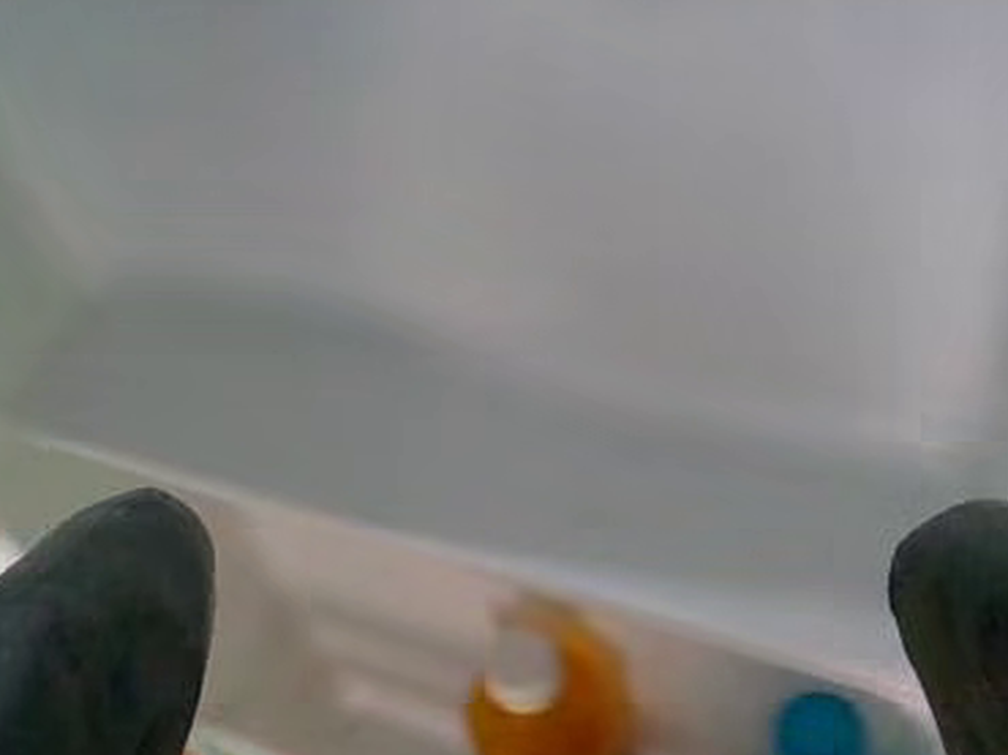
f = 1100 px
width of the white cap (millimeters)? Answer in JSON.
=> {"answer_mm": 28}
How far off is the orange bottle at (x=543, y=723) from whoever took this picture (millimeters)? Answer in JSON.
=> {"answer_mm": 415}
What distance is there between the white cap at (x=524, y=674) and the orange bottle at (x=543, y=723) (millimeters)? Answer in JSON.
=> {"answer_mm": 21}
